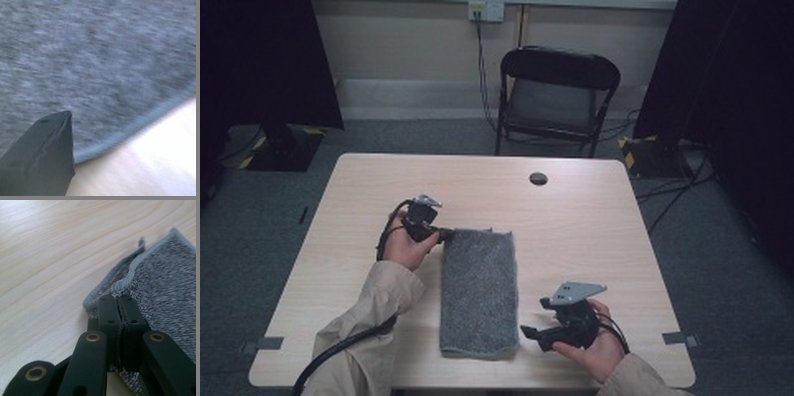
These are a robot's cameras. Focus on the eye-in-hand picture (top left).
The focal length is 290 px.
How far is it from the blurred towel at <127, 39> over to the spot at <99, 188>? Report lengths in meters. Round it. 0.09 meters
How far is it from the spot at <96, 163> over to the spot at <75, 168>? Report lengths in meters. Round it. 0.01 meters
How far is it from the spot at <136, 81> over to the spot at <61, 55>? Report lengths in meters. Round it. 0.05 meters
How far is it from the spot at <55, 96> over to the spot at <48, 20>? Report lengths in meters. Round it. 0.06 meters
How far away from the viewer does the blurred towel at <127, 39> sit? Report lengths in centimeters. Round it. 18 centimeters
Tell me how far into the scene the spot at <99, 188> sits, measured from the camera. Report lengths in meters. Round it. 0.13 meters
